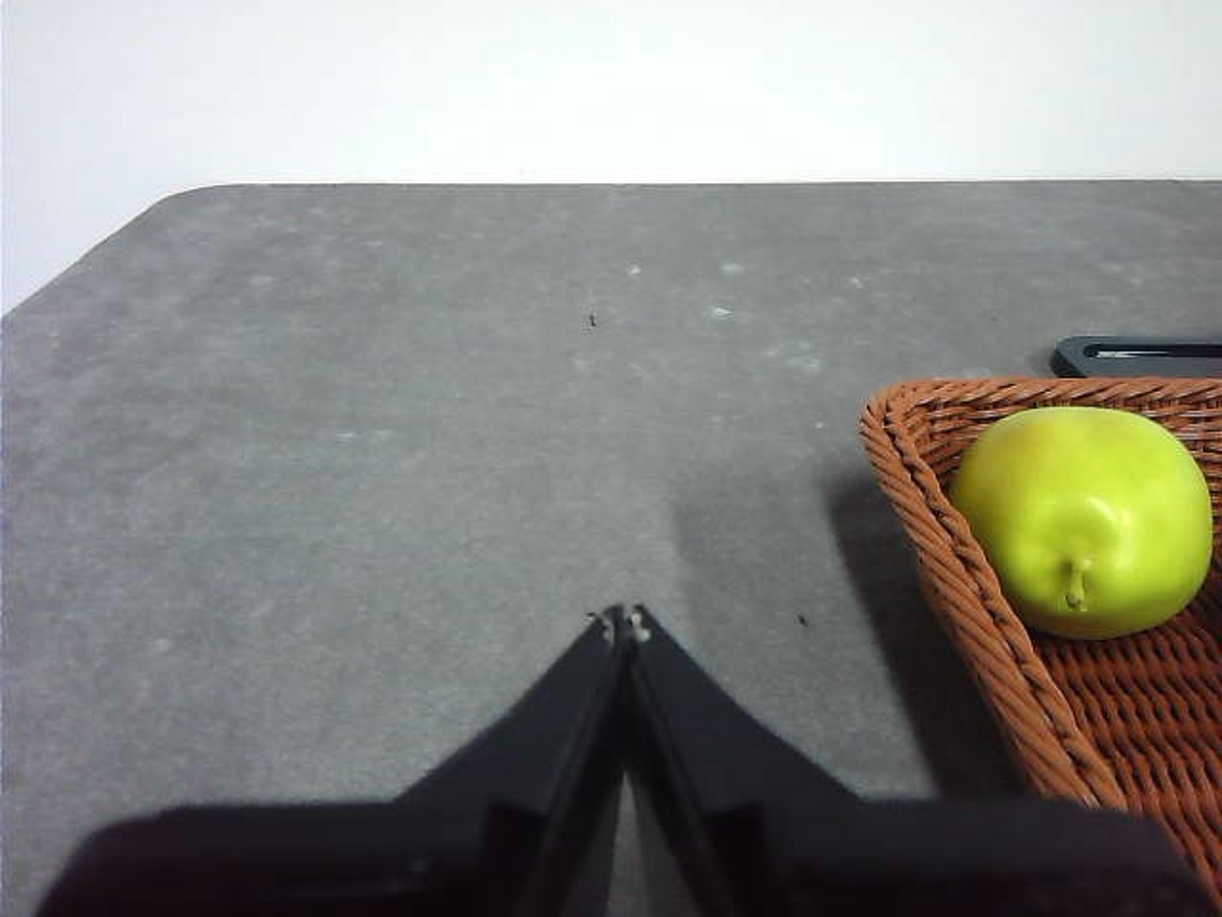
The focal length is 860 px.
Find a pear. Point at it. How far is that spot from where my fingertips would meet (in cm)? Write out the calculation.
Where the fingertips would meet: at (624, 635), depth ~ 13.3 cm
Pear: at (1083, 514), depth ~ 23.6 cm
Forward = object depth - fingertip depth = 23.6 - 13.3 = 10.3 cm
Right of the fingertips ~ 12.4 cm
Down from the fingertips ~ -1.2 cm
Distance = sqrt(forward**2 + right**2 + down**2) = sqrt(10.3**2 + 12.4**2 + (-1.2)**2) = 16.2 cm
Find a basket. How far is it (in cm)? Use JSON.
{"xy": [953, 575], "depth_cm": 22.7}
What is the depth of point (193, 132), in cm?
69.6
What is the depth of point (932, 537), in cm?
24.1
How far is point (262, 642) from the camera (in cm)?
29.1
